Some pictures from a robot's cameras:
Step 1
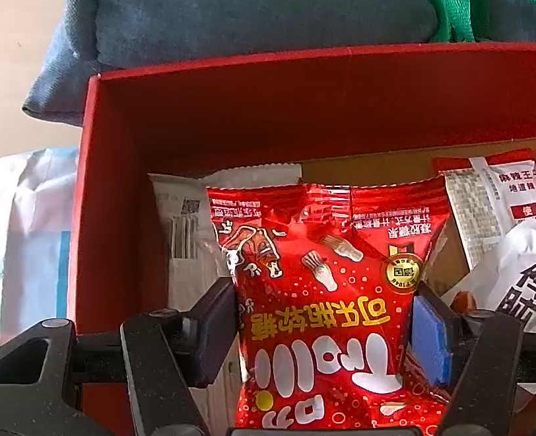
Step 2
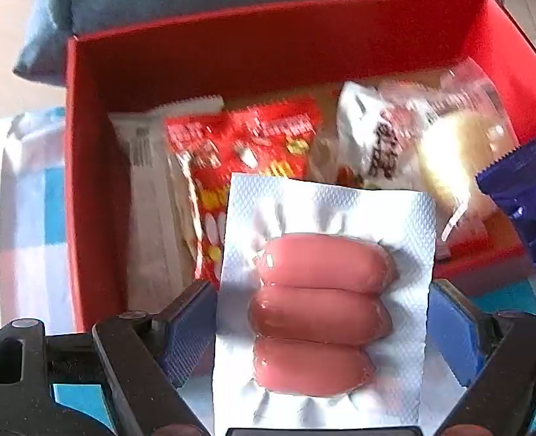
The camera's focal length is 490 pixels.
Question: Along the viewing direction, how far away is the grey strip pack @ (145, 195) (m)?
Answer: 0.265 m

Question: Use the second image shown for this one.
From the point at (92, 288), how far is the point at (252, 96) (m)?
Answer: 0.179 m

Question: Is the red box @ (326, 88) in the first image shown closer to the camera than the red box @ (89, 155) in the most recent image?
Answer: yes

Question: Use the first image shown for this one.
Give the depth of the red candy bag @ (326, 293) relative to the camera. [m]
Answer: 0.143 m

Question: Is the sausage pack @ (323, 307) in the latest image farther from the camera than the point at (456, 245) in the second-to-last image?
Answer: no

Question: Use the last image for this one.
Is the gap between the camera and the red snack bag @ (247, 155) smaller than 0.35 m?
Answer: yes

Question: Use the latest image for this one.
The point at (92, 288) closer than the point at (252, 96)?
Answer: yes

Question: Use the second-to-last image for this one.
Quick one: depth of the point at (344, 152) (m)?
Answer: 0.255 m

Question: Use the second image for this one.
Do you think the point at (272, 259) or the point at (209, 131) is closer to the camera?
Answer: the point at (272, 259)

